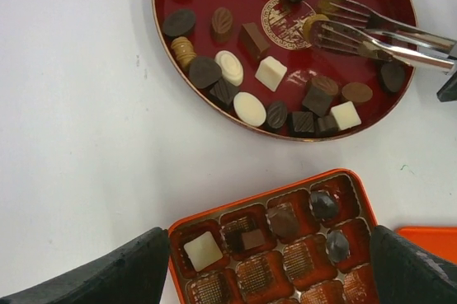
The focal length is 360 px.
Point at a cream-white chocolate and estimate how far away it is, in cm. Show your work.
Pixel: (270, 72)
Opposite edges: (263, 84), (277, 60)
Size in pixels = sqrt((277 - 263)**2 + (84 - 60)**2) = 28 px
Physical size ~ 2.9 cm
Depth = focal length * physical size / size in pixels = 360 * 2.9 / 28 = 37.3 cm
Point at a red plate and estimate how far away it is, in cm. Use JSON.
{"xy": [353, 69], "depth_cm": 41.6}
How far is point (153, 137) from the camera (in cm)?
34.9
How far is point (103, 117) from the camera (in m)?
0.341
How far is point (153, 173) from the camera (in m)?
0.342
